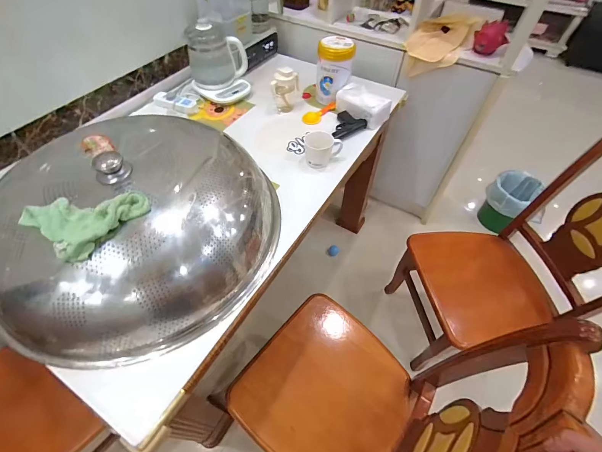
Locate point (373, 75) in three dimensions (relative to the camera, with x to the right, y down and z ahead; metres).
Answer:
(0.319, -0.658, 1.304)

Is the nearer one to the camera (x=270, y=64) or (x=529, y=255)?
(x=529, y=255)

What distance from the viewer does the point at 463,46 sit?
1.14 m

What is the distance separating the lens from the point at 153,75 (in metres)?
1.09

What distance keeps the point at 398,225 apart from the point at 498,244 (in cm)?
55.6

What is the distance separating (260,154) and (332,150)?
0.22 m

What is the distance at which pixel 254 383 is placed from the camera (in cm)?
81.7

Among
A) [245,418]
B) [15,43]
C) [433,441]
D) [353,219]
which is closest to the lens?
[433,441]

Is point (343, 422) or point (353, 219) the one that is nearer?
point (343, 422)

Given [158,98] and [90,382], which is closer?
[90,382]

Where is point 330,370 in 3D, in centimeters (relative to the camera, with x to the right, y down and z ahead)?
(8.5, 40.9, 84.0)

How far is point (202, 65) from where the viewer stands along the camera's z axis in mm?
1050

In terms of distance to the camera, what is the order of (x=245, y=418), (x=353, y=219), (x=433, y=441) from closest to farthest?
1. (x=433, y=441)
2. (x=245, y=418)
3. (x=353, y=219)

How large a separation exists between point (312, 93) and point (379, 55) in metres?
0.35

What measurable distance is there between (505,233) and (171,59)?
1.47m

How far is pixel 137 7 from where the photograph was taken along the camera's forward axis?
3.722ft

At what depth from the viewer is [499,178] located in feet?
5.52

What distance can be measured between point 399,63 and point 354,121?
444mm

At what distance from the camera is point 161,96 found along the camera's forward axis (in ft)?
3.48

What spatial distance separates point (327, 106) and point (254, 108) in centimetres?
27.1

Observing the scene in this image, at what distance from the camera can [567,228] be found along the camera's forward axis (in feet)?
3.21

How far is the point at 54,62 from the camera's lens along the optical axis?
1.07m

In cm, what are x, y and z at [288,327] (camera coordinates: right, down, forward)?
(-3.8, 31.4, 92.0)
